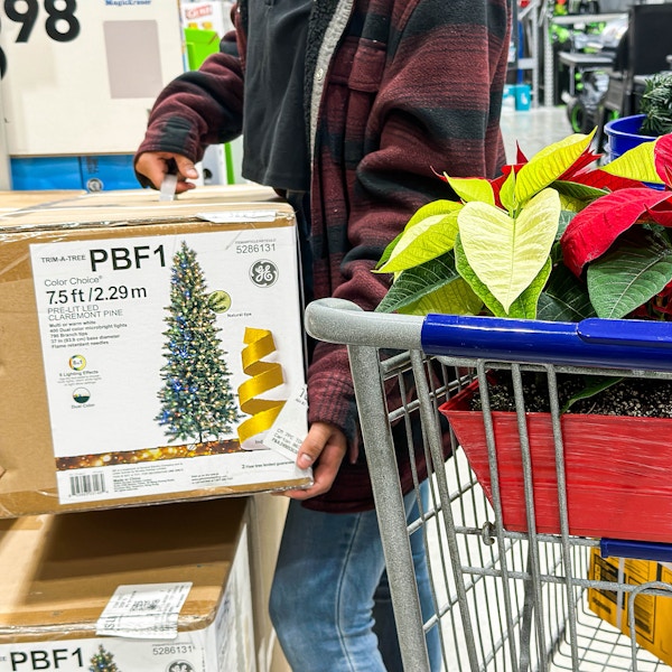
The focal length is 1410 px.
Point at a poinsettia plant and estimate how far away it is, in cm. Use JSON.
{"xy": [631, 241], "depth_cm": 130.6}
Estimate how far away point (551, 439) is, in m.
1.306
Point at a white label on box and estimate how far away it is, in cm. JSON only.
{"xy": [167, 358], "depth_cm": 168.1}
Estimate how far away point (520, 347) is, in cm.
123.2
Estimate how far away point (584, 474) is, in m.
1.309
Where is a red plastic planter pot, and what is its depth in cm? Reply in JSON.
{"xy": [600, 470], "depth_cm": 130.4}
